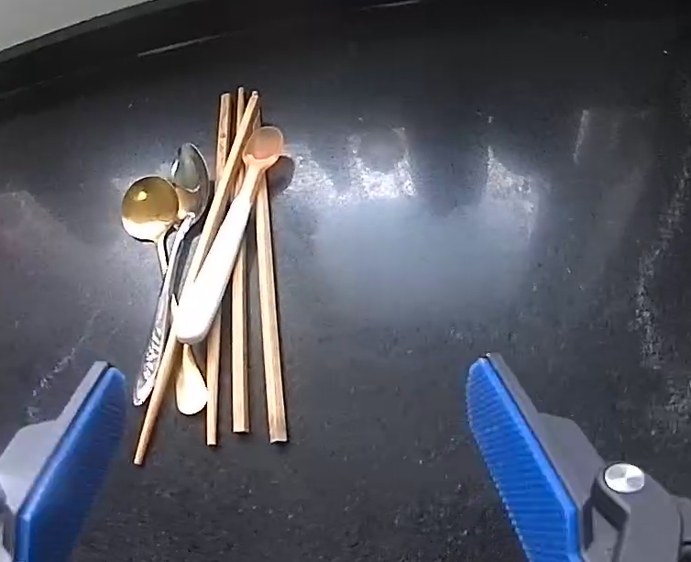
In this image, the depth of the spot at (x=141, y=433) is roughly 29 centimeters.
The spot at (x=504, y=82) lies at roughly 35 centimeters from the camera.
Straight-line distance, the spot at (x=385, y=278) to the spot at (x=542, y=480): 22 centimeters.
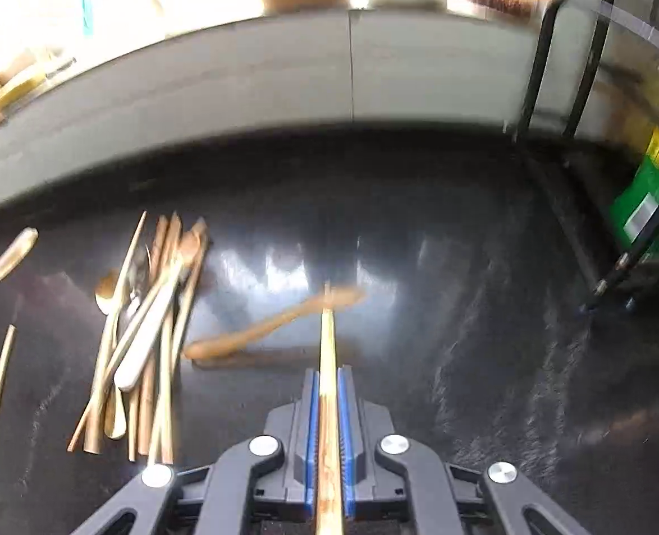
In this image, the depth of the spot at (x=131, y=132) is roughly 35 centimeters.
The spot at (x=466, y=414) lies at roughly 21 centimeters from the camera.
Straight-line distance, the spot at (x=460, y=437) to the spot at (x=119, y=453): 25 centimeters.
